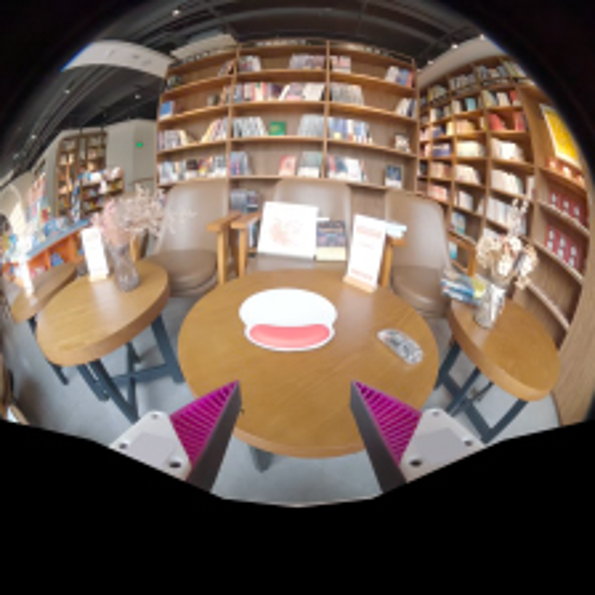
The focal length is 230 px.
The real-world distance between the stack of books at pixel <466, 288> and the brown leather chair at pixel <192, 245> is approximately 1407mm.
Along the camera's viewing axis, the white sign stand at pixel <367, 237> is 654mm out.
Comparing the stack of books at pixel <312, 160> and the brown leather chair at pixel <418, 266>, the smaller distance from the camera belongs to the brown leather chair.
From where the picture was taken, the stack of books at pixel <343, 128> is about 1645mm away.
